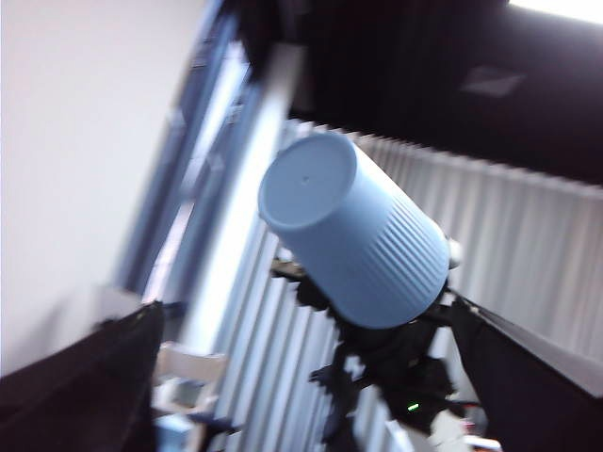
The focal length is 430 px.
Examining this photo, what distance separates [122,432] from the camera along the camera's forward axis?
10.6 centimetres

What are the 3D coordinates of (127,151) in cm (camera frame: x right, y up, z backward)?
(-58.2, 24.3, -138.0)

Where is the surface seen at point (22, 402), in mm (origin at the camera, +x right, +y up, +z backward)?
(-51, -32, -76)

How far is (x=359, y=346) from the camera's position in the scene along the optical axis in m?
0.43

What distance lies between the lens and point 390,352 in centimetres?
41.7

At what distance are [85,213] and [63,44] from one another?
0.45 metres

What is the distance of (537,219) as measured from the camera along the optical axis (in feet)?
9.04

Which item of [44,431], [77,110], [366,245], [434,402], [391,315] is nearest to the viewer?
[44,431]

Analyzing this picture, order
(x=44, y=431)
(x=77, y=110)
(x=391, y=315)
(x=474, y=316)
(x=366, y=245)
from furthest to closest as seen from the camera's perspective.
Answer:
(x=77, y=110), (x=391, y=315), (x=366, y=245), (x=474, y=316), (x=44, y=431)

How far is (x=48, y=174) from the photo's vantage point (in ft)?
3.54

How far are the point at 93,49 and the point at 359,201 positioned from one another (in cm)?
116.3

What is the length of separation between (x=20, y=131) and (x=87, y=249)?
0.42 meters

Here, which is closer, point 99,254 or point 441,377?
point 441,377

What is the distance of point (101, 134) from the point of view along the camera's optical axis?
1.24m

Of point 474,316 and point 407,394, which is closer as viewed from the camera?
point 474,316

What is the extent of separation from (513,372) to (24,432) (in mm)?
101

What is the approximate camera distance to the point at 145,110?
1.43 meters

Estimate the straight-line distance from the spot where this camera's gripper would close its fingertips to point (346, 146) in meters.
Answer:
0.19

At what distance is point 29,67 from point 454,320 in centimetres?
115.1

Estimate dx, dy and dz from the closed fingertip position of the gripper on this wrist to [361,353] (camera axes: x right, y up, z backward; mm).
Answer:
(53, -101, -297)

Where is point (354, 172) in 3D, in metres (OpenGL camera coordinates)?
(0.030, 0.036, -0.283)

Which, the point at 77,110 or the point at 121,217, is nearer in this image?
the point at 77,110

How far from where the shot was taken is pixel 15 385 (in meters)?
0.08

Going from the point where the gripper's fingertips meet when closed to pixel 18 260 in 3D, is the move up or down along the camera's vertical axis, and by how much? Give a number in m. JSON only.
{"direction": "down", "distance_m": 0.056}

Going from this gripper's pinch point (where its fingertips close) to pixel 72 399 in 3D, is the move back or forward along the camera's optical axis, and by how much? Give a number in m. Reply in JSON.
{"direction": "back", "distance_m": 0.045}

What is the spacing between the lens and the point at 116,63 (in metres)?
1.25

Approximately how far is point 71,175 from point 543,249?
2622 mm
